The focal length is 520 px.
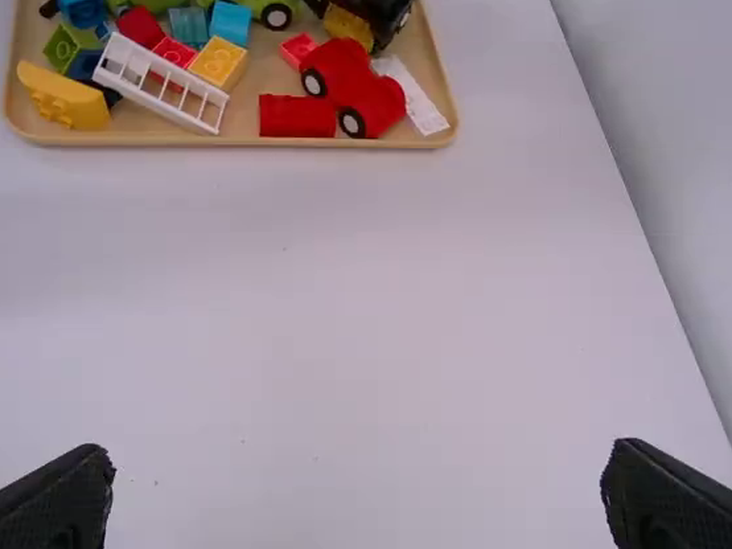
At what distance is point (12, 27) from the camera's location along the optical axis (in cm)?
41.4

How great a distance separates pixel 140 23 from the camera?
0.424 m

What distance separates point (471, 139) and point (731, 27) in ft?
0.766

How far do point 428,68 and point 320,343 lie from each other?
0.312 m

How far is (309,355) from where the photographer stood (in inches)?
14.56

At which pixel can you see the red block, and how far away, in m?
(293, 115), 0.432 m

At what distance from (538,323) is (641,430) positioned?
0.114 metres

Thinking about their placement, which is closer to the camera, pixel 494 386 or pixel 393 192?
pixel 494 386

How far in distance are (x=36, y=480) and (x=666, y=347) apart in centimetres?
48.8

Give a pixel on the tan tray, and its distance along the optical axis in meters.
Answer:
[198, 139], 0.414 meters

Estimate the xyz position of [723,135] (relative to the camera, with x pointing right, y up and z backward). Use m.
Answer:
(0.312, 0.121, -0.454)

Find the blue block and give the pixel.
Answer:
(230, 23)

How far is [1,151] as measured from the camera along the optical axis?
1.250 ft

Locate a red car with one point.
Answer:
(354,89)

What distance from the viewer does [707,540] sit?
6.8 centimetres

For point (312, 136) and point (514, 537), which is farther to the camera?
point (312, 136)

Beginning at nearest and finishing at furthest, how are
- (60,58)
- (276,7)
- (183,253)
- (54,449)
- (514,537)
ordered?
(54,449) → (514,537) → (183,253) → (60,58) → (276,7)

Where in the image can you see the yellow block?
(217, 62)

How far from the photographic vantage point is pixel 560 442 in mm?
387

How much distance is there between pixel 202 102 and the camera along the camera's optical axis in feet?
1.395

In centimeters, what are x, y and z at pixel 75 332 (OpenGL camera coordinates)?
(-19.3, -3.9, -33.8)

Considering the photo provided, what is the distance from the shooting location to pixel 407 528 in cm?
33.4
